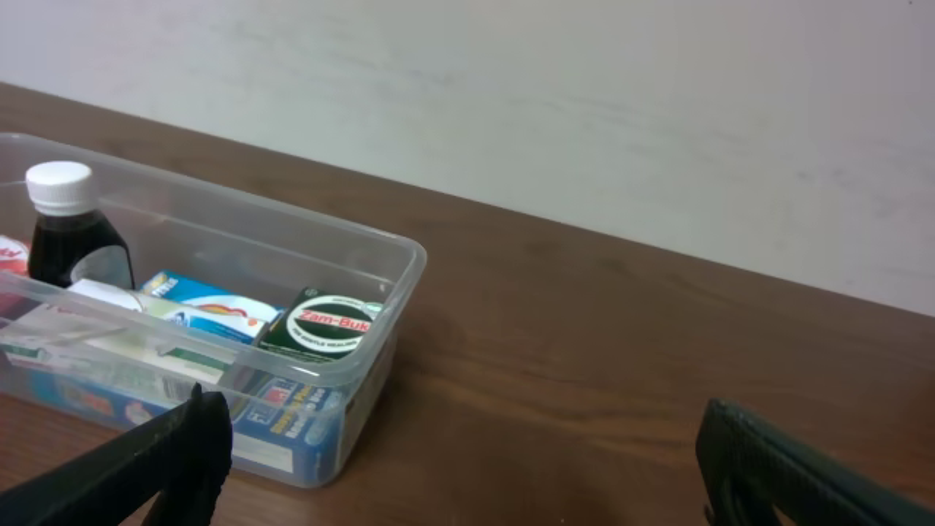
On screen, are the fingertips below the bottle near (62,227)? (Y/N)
Y.

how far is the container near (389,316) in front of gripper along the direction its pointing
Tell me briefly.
0.151 meters ahead.

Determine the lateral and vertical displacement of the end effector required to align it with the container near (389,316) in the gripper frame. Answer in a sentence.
Move 0.041 meters to the left and 0.064 meters down.

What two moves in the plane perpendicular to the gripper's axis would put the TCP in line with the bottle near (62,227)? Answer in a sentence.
The sideways and vertical offset from the gripper's axis to the bottle near (62,227) is 0.239 meters to the left and 0.026 meters down.

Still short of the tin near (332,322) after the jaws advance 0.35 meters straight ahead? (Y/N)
N.

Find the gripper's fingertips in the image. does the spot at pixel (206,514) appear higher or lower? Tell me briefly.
In the image, the spot at pixel (206,514) appears lower than the gripper's fingertips.

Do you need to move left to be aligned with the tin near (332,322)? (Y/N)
Y.

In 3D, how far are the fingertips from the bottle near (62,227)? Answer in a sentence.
Distance is 0.305 meters.

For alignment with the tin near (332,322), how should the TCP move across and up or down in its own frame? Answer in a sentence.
To center the tin near (332,322) on the tool axis, the gripper moves 0.084 meters to the left and 0.088 meters down.

